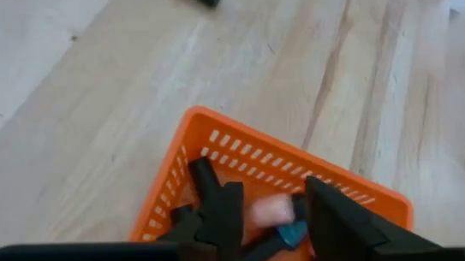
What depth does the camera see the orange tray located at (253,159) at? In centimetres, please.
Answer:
17.4
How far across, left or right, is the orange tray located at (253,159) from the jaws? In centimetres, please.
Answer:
left by 0.6
